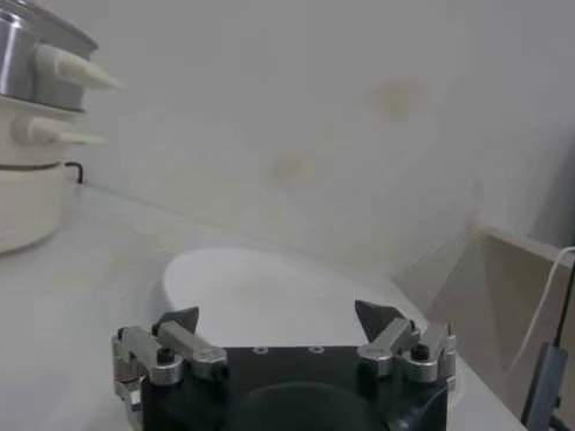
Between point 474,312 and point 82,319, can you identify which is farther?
point 474,312

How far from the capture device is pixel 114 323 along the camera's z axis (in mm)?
307

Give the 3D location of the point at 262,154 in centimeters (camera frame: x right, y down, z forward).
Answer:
(-4.7, -11.3, 71.5)

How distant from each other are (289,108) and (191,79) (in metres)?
0.18

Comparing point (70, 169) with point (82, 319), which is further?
point (70, 169)

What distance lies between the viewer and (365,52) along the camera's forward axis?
0.70m

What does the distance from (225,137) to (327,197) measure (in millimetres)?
220

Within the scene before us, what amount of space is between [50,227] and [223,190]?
355 millimetres

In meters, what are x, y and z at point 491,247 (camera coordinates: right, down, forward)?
(0.397, 0.063, 0.777)

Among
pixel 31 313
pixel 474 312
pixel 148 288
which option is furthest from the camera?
pixel 474 312

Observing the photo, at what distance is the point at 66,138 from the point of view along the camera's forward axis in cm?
32.1

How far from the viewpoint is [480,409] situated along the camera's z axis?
372mm

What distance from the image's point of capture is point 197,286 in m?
0.40

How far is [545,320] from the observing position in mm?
708

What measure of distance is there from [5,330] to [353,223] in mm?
596

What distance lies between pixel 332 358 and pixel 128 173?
643 millimetres

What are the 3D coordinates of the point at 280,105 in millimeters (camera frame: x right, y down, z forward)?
(-14, -198, 702)

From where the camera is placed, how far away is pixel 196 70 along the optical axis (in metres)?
0.68

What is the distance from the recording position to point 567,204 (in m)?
0.78

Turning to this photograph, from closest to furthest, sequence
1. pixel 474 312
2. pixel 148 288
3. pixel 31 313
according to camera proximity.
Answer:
pixel 31 313 < pixel 148 288 < pixel 474 312

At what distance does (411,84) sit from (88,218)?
0.59 m

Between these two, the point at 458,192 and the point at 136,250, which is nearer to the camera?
the point at 136,250

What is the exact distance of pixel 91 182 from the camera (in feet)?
2.29
